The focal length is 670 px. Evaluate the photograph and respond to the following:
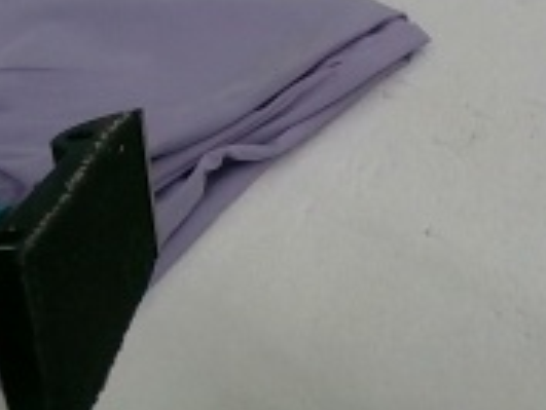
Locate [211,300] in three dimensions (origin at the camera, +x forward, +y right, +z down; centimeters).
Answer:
(19.6, -1.7, 2.7)

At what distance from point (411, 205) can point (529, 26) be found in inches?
4.12

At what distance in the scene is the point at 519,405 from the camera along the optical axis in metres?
0.163

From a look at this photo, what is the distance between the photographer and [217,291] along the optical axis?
7.79 inches

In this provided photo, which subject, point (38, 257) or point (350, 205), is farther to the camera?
point (350, 205)

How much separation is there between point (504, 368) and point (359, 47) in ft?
0.424

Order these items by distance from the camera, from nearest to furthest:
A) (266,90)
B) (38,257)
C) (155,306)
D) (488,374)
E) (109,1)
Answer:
1. (38,257)
2. (488,374)
3. (155,306)
4. (266,90)
5. (109,1)

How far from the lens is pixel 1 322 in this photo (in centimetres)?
7.7

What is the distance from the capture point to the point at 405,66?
25.2cm

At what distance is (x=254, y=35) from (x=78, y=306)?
7.59 inches

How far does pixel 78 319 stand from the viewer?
87mm

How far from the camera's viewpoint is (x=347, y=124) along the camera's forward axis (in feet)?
0.772

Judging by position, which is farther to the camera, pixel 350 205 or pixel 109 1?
pixel 109 1

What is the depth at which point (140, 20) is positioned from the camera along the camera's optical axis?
285 millimetres

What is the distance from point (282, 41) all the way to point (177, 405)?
0.140 metres

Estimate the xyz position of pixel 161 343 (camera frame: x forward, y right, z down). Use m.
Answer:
(0.190, -0.030, 0.038)

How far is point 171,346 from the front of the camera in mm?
188

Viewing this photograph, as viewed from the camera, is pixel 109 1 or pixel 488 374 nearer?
pixel 488 374

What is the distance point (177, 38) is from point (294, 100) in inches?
2.57

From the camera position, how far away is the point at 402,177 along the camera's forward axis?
216mm

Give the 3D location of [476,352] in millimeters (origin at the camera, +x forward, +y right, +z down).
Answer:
(174, 54, 39)

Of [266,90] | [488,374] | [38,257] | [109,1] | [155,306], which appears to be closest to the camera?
[38,257]

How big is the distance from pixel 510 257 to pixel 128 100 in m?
0.144
